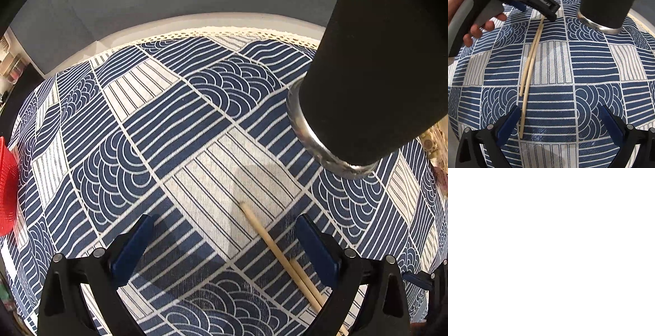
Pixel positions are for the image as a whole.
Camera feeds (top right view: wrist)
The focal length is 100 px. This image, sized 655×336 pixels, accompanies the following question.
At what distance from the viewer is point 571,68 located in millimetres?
128

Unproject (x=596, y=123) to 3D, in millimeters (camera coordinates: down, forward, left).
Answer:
(49, 103, -55)

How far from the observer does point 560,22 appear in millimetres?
162

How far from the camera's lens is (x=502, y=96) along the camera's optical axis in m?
0.125

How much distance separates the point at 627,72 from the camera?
0.386ft

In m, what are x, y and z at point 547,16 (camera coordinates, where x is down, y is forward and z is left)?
(-0.116, 0.137, 0.008)

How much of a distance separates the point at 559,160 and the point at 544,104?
0.254 ft

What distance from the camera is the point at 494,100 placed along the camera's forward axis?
0.125m

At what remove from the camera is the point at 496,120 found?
0.115 m

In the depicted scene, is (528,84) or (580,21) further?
(580,21)

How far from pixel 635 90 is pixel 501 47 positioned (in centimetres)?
24.1

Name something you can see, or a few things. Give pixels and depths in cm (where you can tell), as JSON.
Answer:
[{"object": "tabletop", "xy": [590, 72], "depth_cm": 12.4}, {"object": "black metal-rimmed cup", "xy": [606, 2]}]

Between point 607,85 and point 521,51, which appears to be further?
point 521,51

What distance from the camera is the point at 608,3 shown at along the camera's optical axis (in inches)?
3.69

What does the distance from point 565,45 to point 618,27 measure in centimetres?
12.5

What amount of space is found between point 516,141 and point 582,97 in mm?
103

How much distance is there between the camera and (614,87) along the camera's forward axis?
0.113m

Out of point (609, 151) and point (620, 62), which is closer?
point (609, 151)
